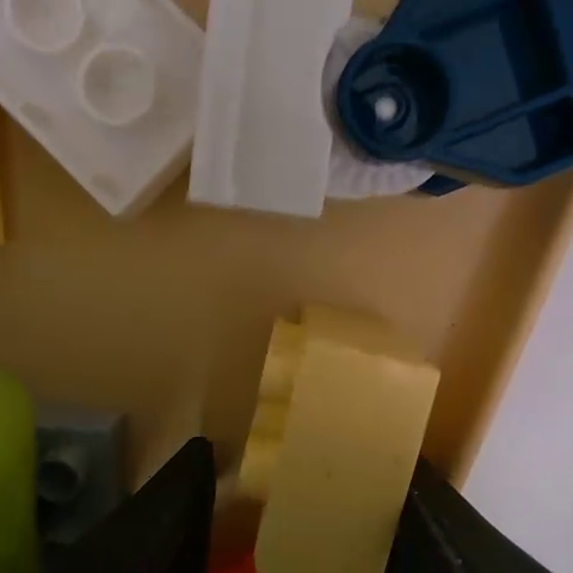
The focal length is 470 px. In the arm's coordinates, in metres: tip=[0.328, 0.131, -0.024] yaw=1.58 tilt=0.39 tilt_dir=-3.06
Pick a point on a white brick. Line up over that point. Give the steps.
White brick: at (118, 84)
Spot straight below the gripper: (296, 460)
Gap right in the picture ≈ -0.028 m
Gap up in the picture ≈ 0.069 m
Picture right, in the arm's axes = (cos(yaw), sin(yaw)) = (cos(1.58), sin(1.58)) = (-0.009, 1.000)
Picture up, in the arm's axes = (-sin(yaw), cos(yaw)) = (-1.000, -0.009)
Move = gap right × picture right + gap up × picture up = -0.028 × (-0.009, 1.000) + 0.069 × (-1.000, -0.009) = (-0.069, -0.029) m
Goal = tip + move = (0.328, 0.131) + (-0.069, -0.029) = (0.259, 0.102) m
Length of the move = √((-0.069)² + (-0.029)²) = 0.075 m
Lined up to begin with (within 0.02 m)? 0.075 ≥ 0.02, so no
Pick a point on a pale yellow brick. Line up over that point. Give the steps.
Pale yellow brick: at (344, 454)
Spot straight below the gripper: (296, 460)
Gap right in the picture ≈ 0.008 m
Gap up in the picture ≈ 0.013 m
Picture right, in the arm's axes = (cos(yaw), sin(yaw)) = (cos(1.58), sin(1.58)) = (-0.009, 1.000)
Picture up, in the arm's axes = (-sin(yaw), cos(yaw)) = (-1.000, -0.009)
Move = gap right × picture right + gap up × picture up = 0.008 × (-0.009, 1.000) + 0.013 × (-1.000, -0.009) = (-0.013, 0.008) m
Goal = tip + move = (0.328, 0.131) + (-0.013, 0.008) = (0.315, 0.139) m
Length of the move = √((-0.013)² + 0.008²) = 0.015 m
Lined up to begin with (within 0.02 m)? 0.015 < 0.02, so yes
